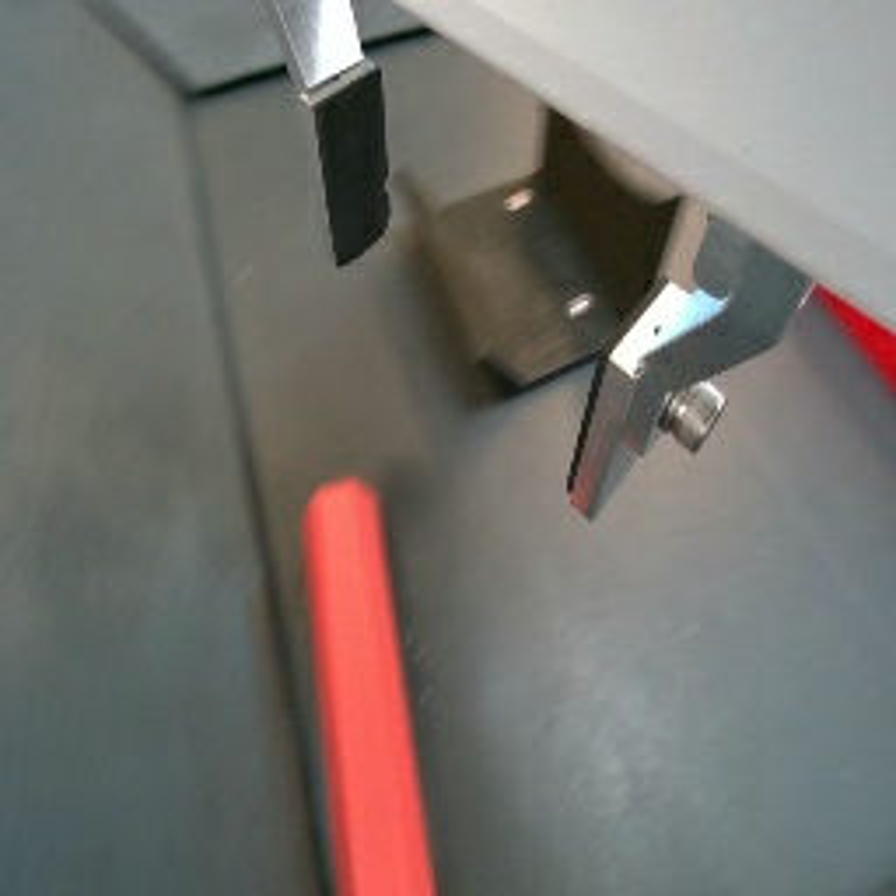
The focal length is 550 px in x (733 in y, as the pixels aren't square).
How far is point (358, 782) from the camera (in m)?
0.19
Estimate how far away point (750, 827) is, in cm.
20.8
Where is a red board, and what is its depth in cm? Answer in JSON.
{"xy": [379, 824], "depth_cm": 18.6}
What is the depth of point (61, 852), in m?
0.15
